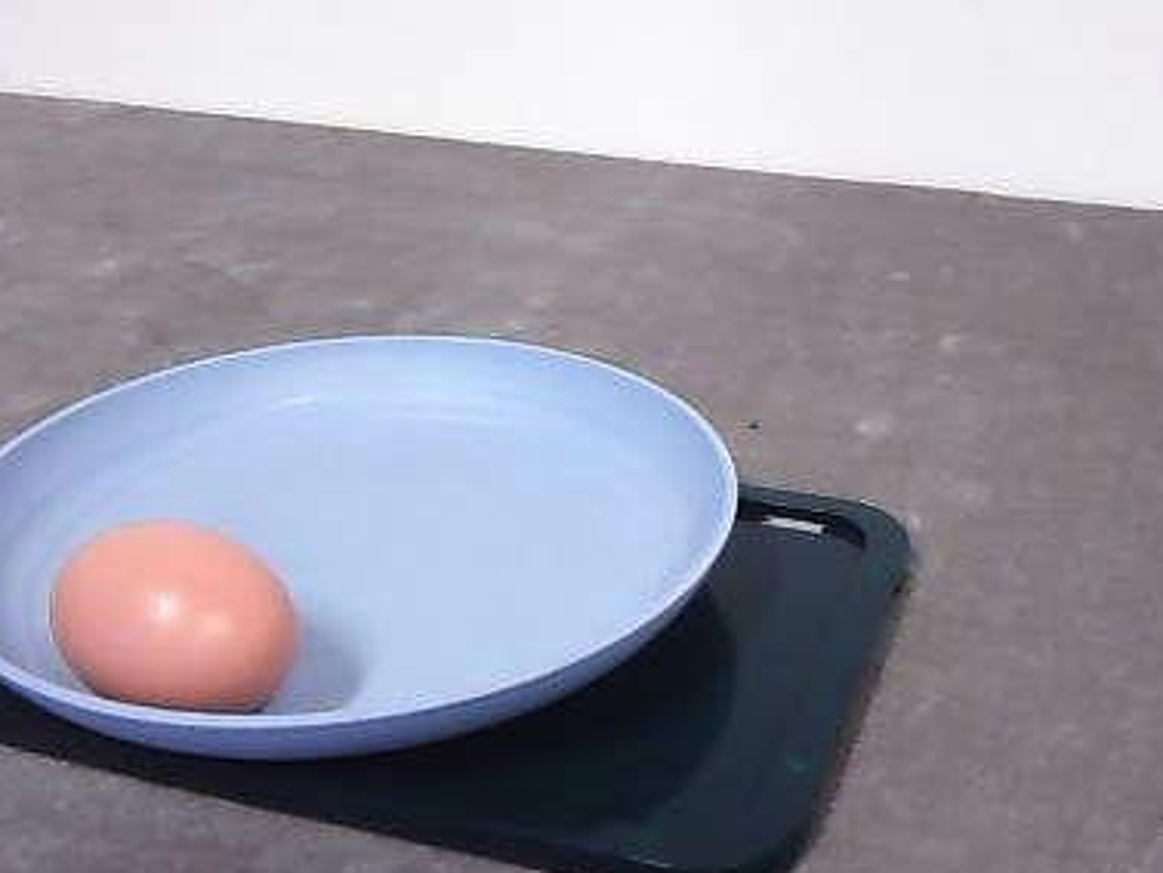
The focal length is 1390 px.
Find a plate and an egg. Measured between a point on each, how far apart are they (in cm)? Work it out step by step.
Plate: pixel (482, 516), depth ≈ 39.7 cm
Egg: pixel (168, 615), depth ≈ 29.6 cm
Offset across the image ≈ 5.5 cm
Depth offset = 39.7 − 29.6 = 10.1 cm
Distance = √(offset across the image² + depth offset²) = √(5.5² + 10.1²) = 11.5 cm
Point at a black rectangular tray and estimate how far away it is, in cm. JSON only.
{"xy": [683, 769], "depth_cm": 31.7}
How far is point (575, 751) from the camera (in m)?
0.322
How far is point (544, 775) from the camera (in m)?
0.315
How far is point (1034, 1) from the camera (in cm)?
65.9
